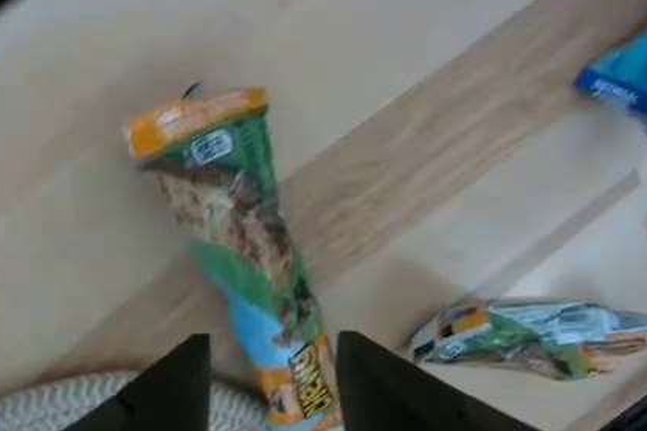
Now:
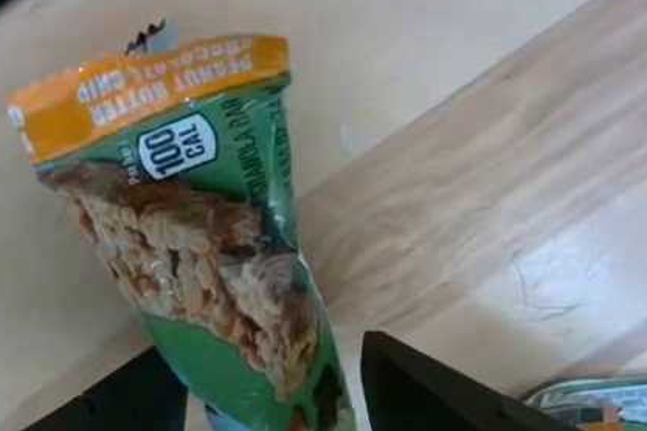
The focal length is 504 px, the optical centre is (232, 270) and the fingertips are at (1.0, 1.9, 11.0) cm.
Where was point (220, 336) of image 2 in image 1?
[238, 253]
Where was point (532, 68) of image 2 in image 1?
[418, 100]
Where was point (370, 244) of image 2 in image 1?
[331, 205]
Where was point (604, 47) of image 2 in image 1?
[457, 89]
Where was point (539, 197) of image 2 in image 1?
[432, 176]
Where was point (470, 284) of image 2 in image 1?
[394, 234]
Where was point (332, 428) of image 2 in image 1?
[308, 316]
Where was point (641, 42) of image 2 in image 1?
[478, 86]
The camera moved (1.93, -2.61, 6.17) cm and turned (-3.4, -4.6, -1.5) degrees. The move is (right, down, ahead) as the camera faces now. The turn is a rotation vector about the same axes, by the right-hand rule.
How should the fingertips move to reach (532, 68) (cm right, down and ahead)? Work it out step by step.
Same point in image 1: (418, 100)
Lens distortion: small
With the camera's turn undone = (418, 100) rotated by (3.4, 4.6, 1.5) degrees = (475, 65)
Parallax in x = 475 − 532 = -57 px
Pixels from centre = 475 − 232 = 243 px
Depth = (focal length × move right − pixels from centre × move ahead) / parallax = (504 × 1.93 − 243 × 6.17) / (-57) = (972.72 − 1499.31) / (-57) = -526.59 / (-57) = 9.2 cm
Right of the camera = (x − centre x) × depth / focal length = (532 − 232) × 9.2 / 504 = 5.5 cm
Down from the camera = (y − centre y) × depth / focal length = (68 − 270) × 9.2 / 504 = -3.7 cm
Offset = (right, down, depth) − fingertips = (5.5, -3.7, 9.2) − (1.0, 1.9, 11.0) = (4.5, -5.6, -1.8) cm
Is that point where the fingertips would close? no
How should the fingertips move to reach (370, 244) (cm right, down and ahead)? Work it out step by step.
Same point in image 1: (331, 205)
Lens distortion: small
With the camera's turn undone = (331, 205) rotated by (3.4, 4.6, 1.5) degrees = (377, 176)
Parallax in y = 176 − 244 = -68 px
Pixels from centre = 176 − 270 = -94 px
Depth = (focal length × move down − pixels from centre × move ahead) / parallax = (504 × (-2.61) − (-94) × 6.17) / (-68) = (-1315.44 − (-579.98)) / (-68) = -735.46 / (-68) = 10.8 cm
Right of the camera = (x − centre x) × depth / focal length = (370 − 232) × 10.8 / 504 = 3.0 cm
Down from the camera = (y − centre y) × depth / focal length = (244 − 270) × 10.8 / 504 = -0.6 cm
Offset = (right, down, depth) − fingertips = (3.0, -0.6, 10.8) − (1.0, 1.9, 11.0) = (2.0, -2.5, -0.2) cm
Is that point where the fingertips would close? no
